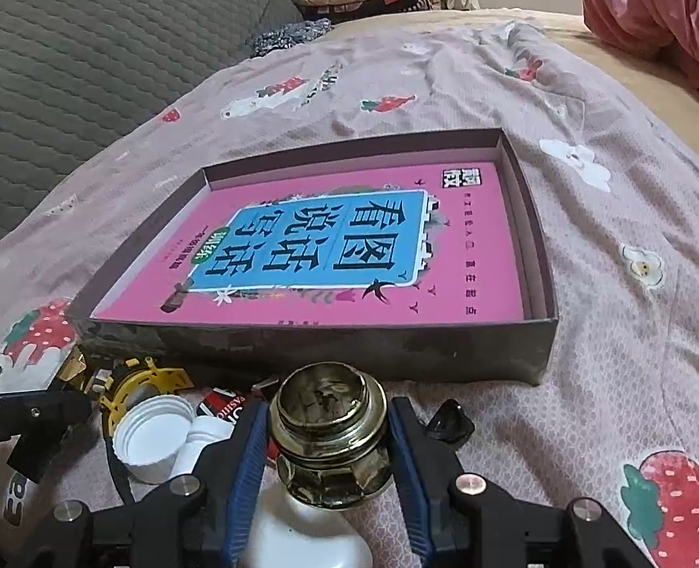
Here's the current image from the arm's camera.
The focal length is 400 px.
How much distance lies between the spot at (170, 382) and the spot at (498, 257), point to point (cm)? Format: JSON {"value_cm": 20.4}
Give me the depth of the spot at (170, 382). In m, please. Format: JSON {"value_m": 0.208}
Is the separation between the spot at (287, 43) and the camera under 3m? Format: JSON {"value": true}
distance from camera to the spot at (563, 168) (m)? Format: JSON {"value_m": 0.274}
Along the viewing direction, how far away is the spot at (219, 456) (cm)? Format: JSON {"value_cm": 8.4}
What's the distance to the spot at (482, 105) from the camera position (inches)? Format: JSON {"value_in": 17.2}
